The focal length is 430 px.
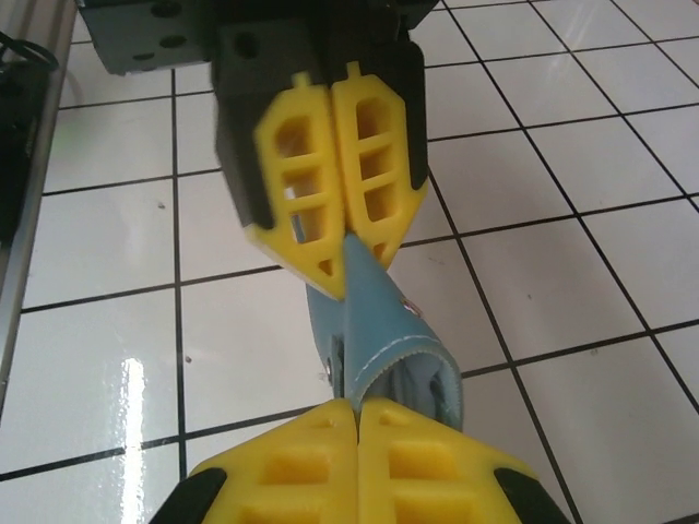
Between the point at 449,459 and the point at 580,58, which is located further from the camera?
the point at 580,58

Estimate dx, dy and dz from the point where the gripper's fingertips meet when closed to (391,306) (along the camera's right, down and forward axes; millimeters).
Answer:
(7, -26, 3)

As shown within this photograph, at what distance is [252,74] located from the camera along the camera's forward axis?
0.334 ft

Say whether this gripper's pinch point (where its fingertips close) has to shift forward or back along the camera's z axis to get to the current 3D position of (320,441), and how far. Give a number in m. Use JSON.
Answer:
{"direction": "back", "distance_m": 0.021}

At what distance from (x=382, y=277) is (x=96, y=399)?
0.730 ft

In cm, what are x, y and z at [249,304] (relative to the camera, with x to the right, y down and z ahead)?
(-6.6, 2.5, 28.4)

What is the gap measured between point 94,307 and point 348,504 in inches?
10.95

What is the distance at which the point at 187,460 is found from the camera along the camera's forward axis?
9.19 inches

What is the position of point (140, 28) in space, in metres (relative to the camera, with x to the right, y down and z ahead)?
(-0.048, -0.055, 0.098)

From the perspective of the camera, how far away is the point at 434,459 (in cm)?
7.1

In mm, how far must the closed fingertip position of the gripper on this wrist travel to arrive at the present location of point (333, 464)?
28

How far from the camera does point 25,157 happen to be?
0.34 metres

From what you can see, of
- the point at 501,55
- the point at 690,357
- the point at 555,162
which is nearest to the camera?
the point at 690,357

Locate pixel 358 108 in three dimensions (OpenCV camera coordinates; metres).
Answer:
(0.003, -0.043, 0.117)

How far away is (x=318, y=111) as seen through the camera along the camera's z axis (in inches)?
4.29

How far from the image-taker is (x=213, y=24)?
0.10 metres

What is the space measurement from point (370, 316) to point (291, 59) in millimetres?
65

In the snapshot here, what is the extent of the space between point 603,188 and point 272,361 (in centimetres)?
29.4

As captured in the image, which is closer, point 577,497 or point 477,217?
point 577,497

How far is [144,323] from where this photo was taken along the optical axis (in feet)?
0.90

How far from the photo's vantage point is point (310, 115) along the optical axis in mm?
108

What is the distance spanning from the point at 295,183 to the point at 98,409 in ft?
0.69

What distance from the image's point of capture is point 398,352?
8.4 cm

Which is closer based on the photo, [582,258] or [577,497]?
[577,497]

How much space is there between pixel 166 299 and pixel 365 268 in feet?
0.70

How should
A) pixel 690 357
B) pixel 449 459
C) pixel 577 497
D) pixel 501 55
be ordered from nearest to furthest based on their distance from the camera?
pixel 449 459 → pixel 577 497 → pixel 690 357 → pixel 501 55

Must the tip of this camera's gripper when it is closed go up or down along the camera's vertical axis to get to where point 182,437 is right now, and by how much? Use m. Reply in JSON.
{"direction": "down", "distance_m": 0.061}
